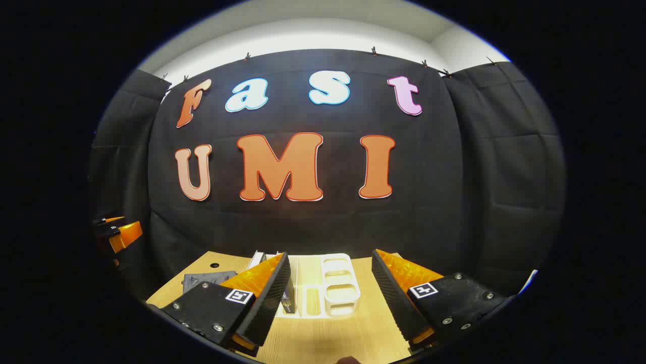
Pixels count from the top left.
The Euclidean distance from the bookshelf at 335,285 to the schoolbag at 207,279 measures 538 millimeters.
Between pixel 318,202 and the bookshelf at 335,285, the one that comes first in depth is the bookshelf at 335,285.
The depth of pixel 232,143 is 590 millimeters.
Seen from the camera, the schoolbag at 207,279 lies at a depth of 423 millimeters.
Compared with pixel 319,69, pixel 436,198 is farther from the lens by 95 millimeters.
